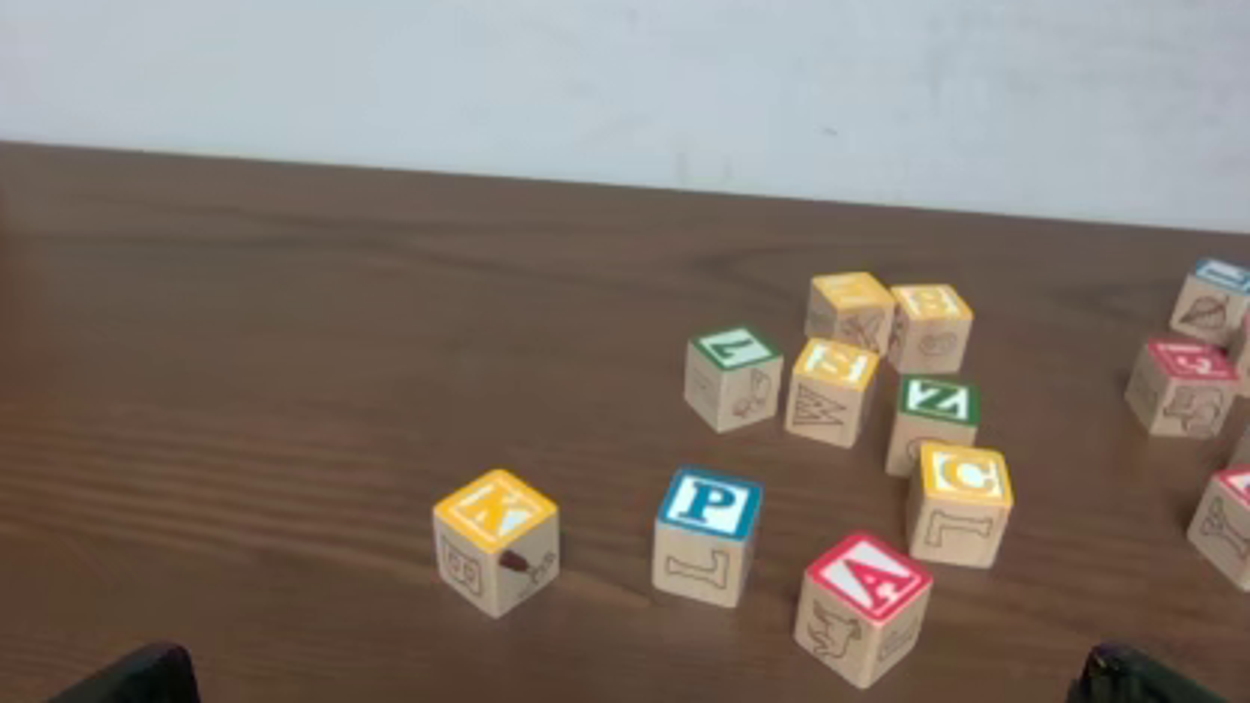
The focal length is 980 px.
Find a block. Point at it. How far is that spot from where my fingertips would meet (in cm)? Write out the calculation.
Where the fingertips would meet: at (619, 701), depth ≈ 9.5 cm
Block: at (865, 584), depth ≈ 29.4 cm
Ahead = object depth − fingertip depth = 29.4 − 9.5 = 19.9 cm
Right of the fingertips ≈ 7.3 cm
Down from the fingertips ≈ 3.5 cm
Distance = √(ahead² + right² + down²) = √(19.9² + 7.3² + 3.5²) = 21.5 cm
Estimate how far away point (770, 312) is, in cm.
49.1
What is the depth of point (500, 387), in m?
0.43
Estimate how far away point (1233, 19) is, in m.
0.53
